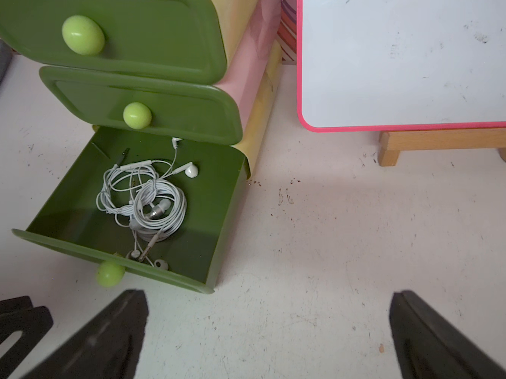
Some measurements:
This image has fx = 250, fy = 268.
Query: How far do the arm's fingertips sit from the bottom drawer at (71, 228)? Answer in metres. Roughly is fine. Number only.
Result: 0.31
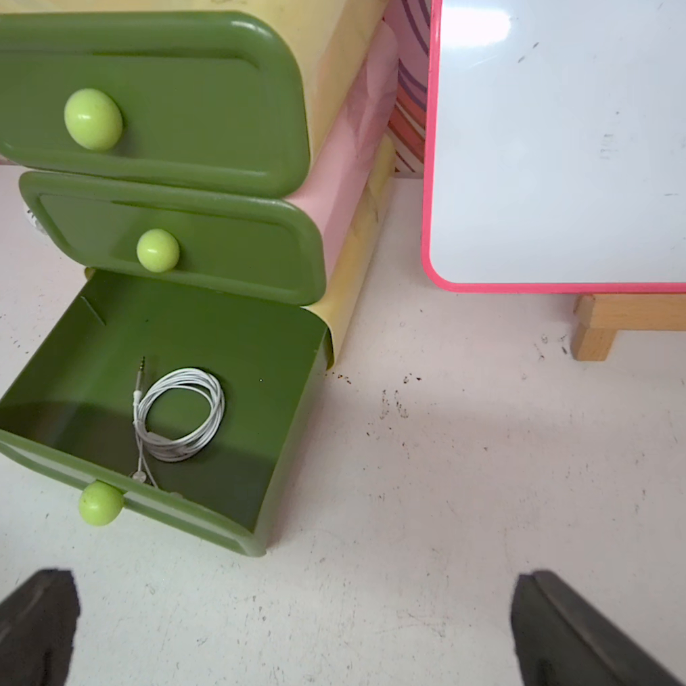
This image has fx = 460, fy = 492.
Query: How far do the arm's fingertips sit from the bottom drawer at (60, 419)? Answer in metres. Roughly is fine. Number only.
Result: 0.30
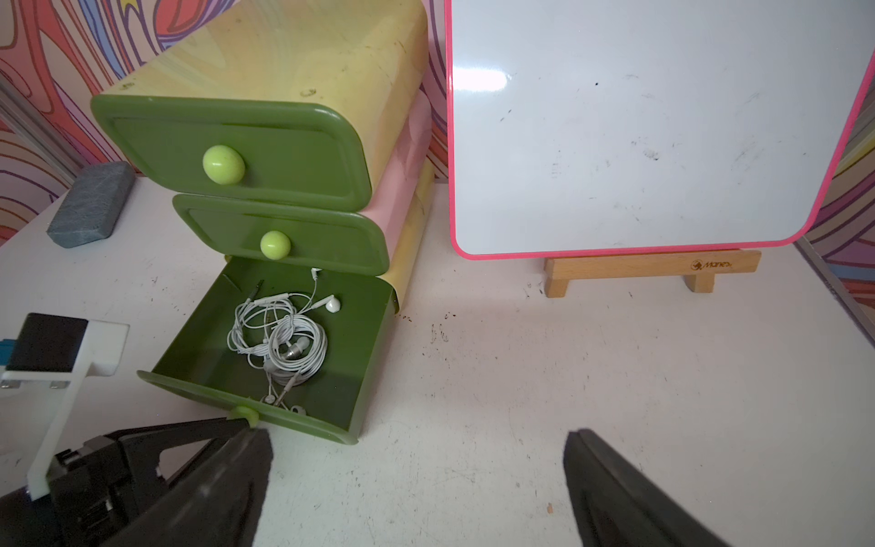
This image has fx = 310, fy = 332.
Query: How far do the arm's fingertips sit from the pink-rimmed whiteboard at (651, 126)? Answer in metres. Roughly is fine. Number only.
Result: 0.32
